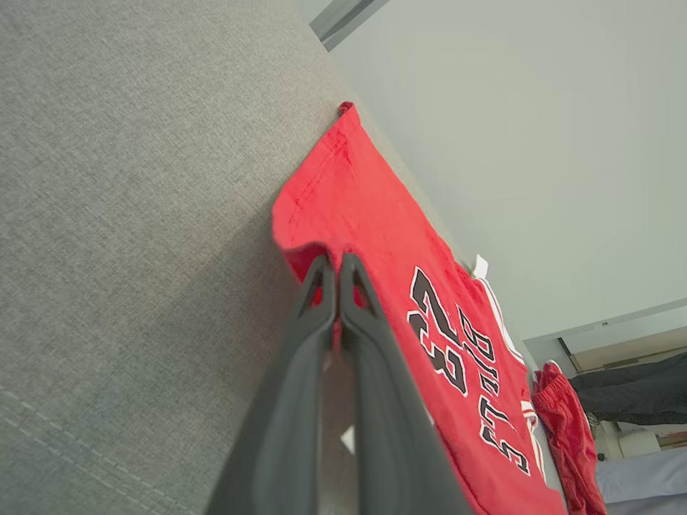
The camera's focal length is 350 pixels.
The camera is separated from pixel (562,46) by 0.597 metres.
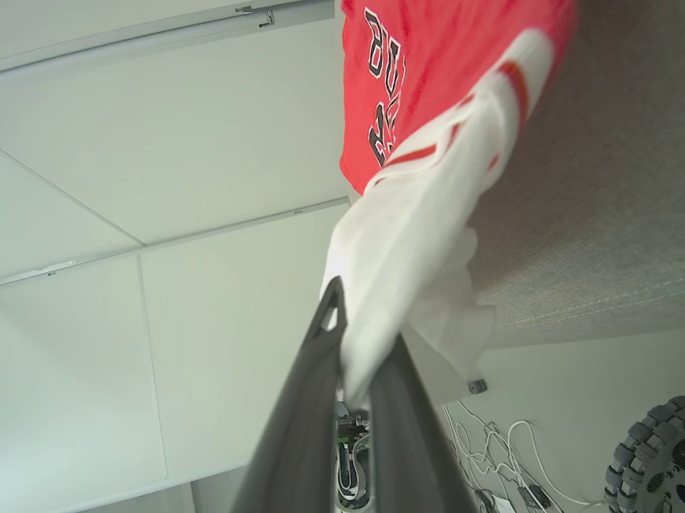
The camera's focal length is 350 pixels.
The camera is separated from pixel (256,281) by 1.241 metres.
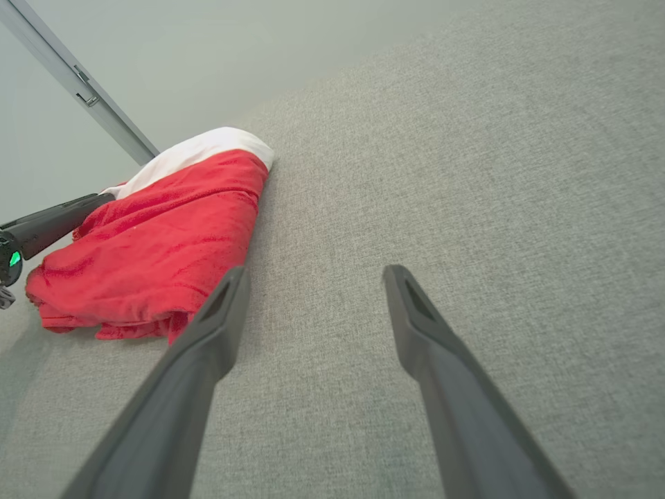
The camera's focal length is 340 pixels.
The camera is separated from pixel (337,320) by 0.171 metres.
